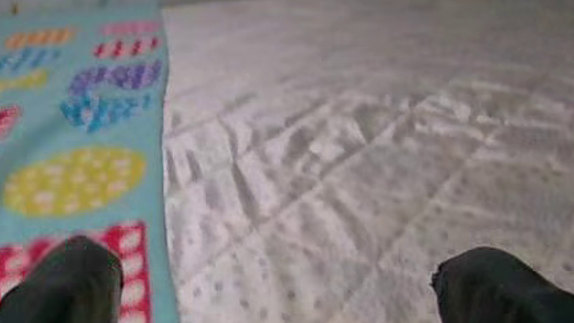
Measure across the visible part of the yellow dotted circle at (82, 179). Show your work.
True span ≈ 13.3 cm
Endpoints: (4, 199), (145, 164)
Span in pixels = √((145 - 4)² + (199 - 164)²) = 145 px
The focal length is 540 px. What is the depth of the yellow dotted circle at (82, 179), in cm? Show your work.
Depth = focal length × true span / span in pixels = 540 × 13.3 / 145 = 49.5 cm
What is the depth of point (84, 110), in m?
0.678
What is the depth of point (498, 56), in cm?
76.1
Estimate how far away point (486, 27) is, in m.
0.906
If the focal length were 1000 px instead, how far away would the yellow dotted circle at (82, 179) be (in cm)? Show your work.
Depth = focal length × true span / span in pixels = 1000 × 13.3 / 145 = 91.7 cm
